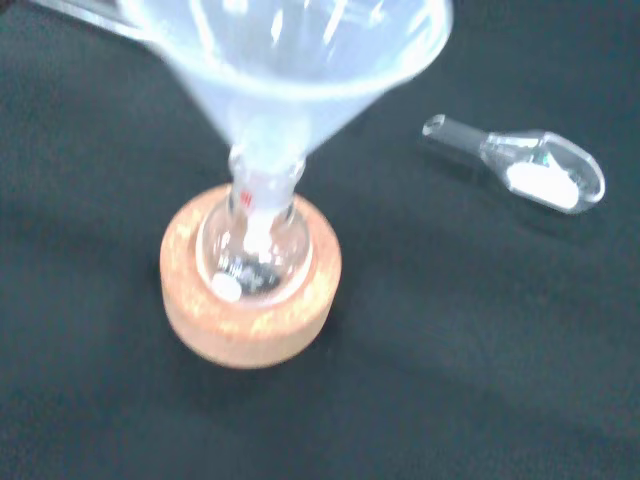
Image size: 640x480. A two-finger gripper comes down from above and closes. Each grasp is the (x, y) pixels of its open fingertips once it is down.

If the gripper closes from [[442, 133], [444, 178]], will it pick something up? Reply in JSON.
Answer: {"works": false, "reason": "off_balance"}

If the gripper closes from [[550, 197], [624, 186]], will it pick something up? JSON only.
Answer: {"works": false, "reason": "slips"}

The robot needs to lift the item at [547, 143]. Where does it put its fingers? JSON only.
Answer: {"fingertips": [[468, 173], [476, 127]]}

